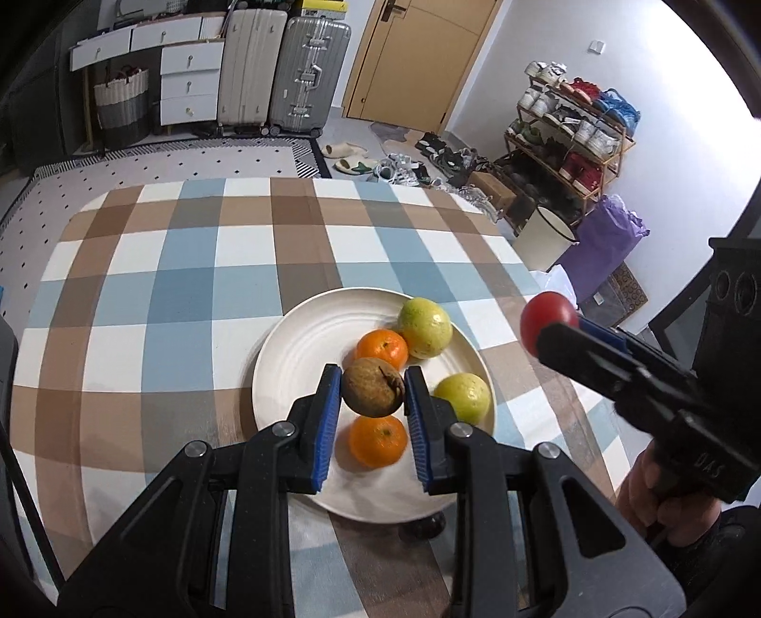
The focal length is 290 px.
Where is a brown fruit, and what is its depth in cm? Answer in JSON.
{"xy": [374, 388], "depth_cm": 11.4}
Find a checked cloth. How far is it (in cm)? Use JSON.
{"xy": [190, 295], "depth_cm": 23.5}
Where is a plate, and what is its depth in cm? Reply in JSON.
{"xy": [295, 362], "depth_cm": 22.3}
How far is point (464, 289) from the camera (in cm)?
35.5
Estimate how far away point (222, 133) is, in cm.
127.9
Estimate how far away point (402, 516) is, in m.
0.154
